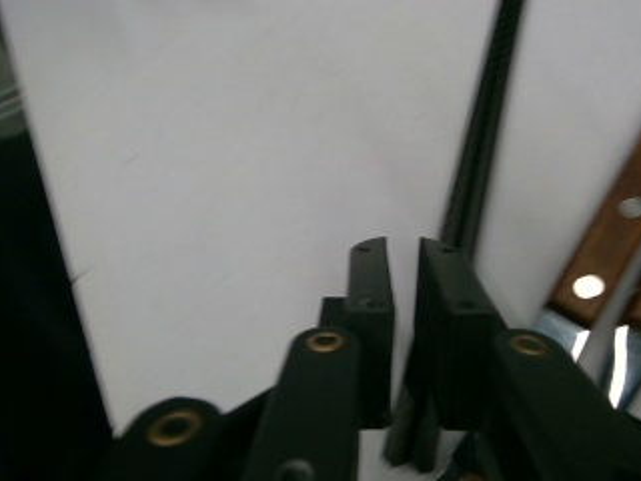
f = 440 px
closer to viewer the long black chopsticks @ (x=479, y=151) vs the spot at pixel (x=329, y=75): The long black chopsticks @ (x=479, y=151).
the spot at pixel (x=321, y=373)–the long black chopsticks @ (x=479, y=151) distance: 10.5 cm.
viewer distance to the spot at pixel (x=321, y=373): 6.1 cm.
the spot at pixel (x=291, y=201) distance from viewpoint: 14.8 cm.
